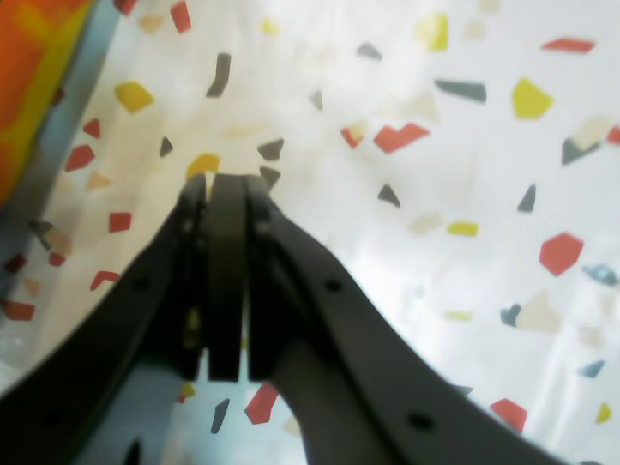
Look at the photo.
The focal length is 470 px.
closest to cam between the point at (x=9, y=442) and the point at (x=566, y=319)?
Pretty sure it's the point at (x=9, y=442).
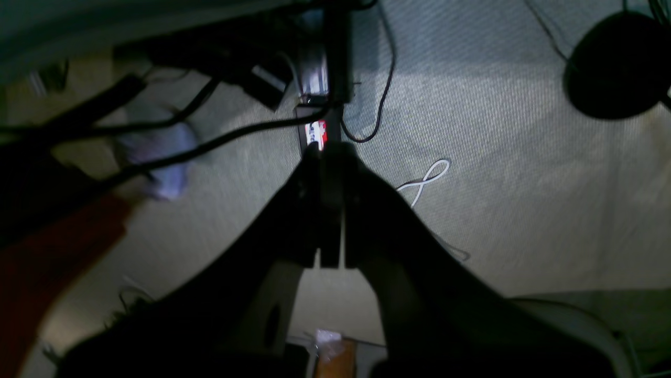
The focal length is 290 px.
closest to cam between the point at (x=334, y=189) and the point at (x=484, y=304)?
Pretty sure it's the point at (x=484, y=304).
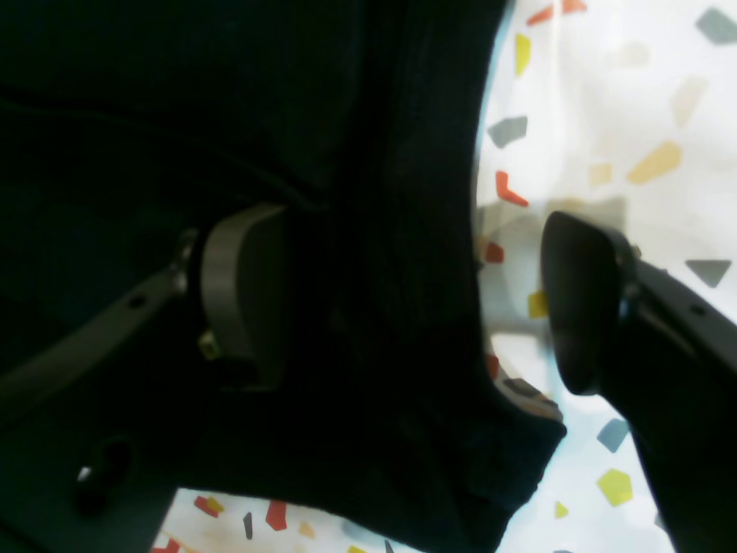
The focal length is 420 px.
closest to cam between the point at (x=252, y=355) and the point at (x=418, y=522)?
Pretty sure it's the point at (x=252, y=355).
